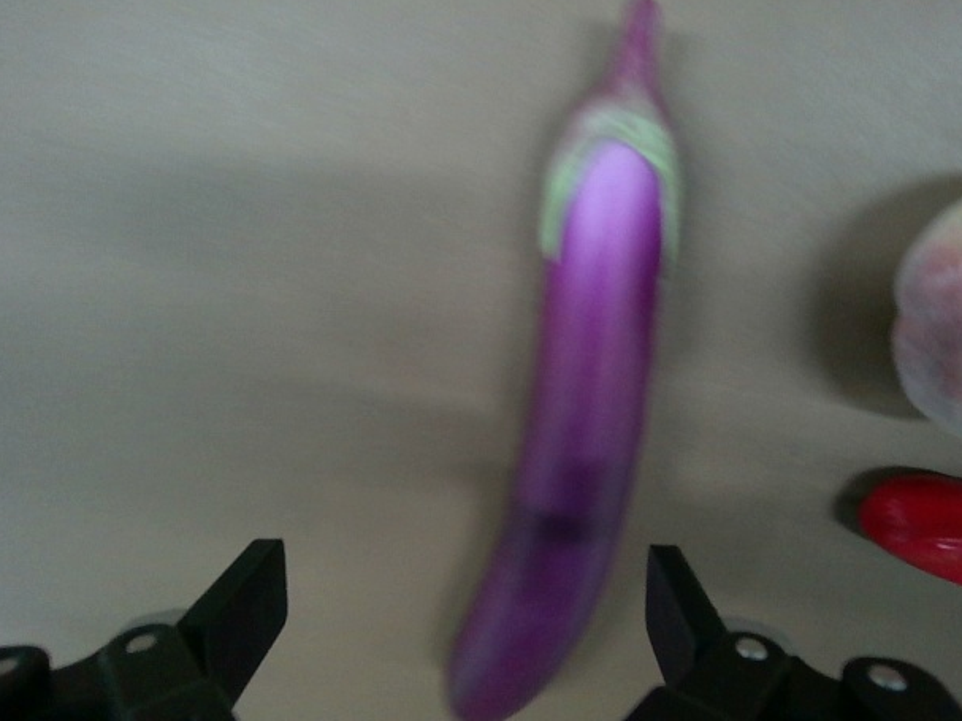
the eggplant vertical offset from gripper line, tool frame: Up: 0.053 metres.
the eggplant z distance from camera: 0.178 metres.
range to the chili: 0.193 metres.
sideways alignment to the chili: Right: 0.148 metres.
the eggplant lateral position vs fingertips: Right: 0.037 metres.
